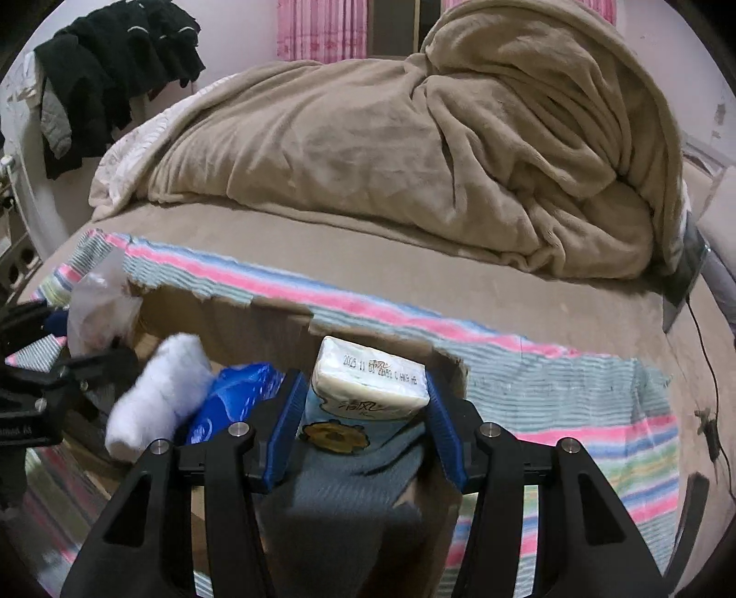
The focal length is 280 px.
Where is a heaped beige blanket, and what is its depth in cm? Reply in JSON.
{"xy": [414, 161], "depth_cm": 29.5}
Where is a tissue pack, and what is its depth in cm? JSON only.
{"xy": [364, 391], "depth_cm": 9.3}
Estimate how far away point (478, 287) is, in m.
0.299
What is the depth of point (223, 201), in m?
0.419
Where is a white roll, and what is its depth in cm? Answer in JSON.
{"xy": [157, 396], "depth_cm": 10.6}
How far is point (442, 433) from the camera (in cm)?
8.0
